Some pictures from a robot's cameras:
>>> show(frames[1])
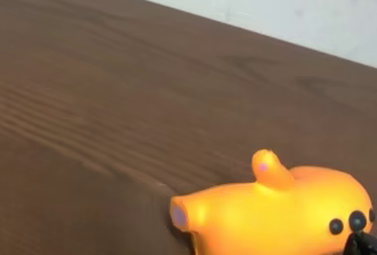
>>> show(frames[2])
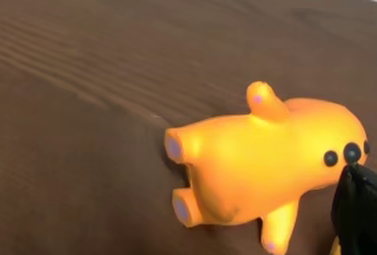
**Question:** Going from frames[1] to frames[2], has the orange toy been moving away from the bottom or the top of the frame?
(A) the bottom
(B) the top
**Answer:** A

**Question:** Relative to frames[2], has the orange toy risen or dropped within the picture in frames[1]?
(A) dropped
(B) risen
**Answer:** A

